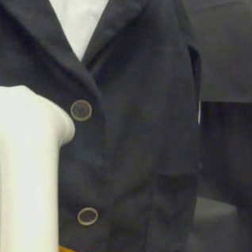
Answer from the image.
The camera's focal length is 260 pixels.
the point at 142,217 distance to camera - 294 millimetres
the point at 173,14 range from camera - 356 millimetres
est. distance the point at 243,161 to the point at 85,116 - 746 millimetres
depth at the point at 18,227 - 103 millimetres
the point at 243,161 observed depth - 824 millimetres
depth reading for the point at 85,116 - 259 millimetres
